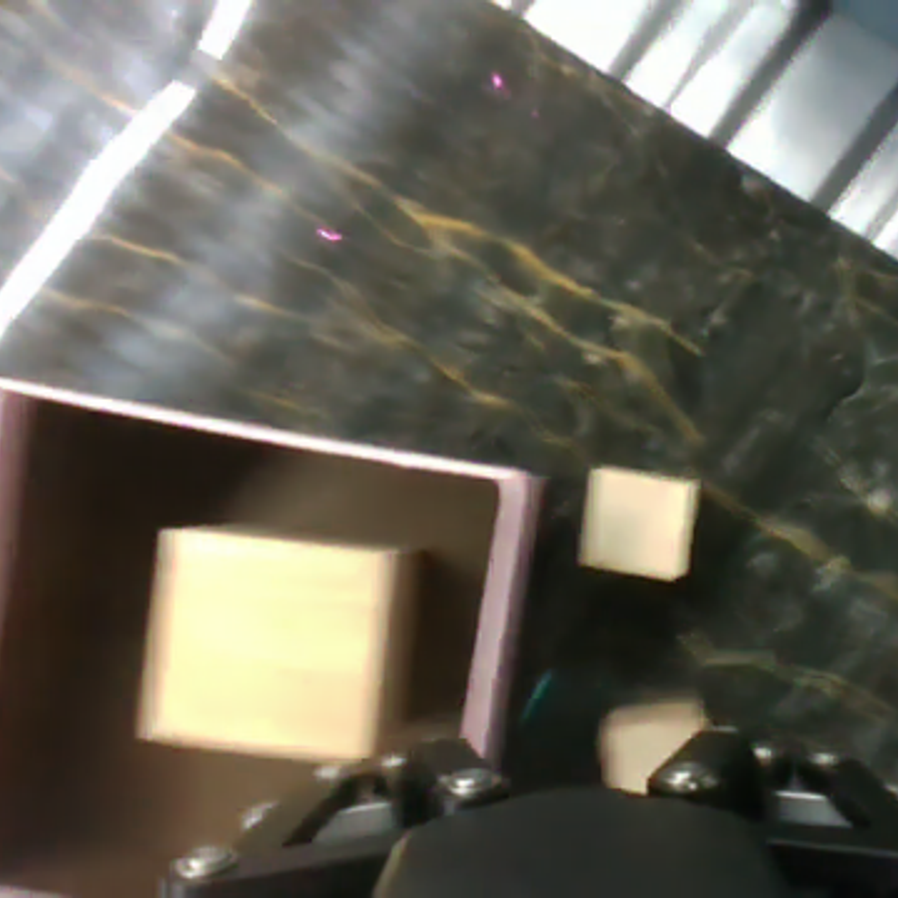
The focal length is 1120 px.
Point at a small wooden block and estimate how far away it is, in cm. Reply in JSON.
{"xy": [637, 527], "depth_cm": 34.0}
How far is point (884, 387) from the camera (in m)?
0.37
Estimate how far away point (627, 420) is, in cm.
37.1
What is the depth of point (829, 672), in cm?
36.6
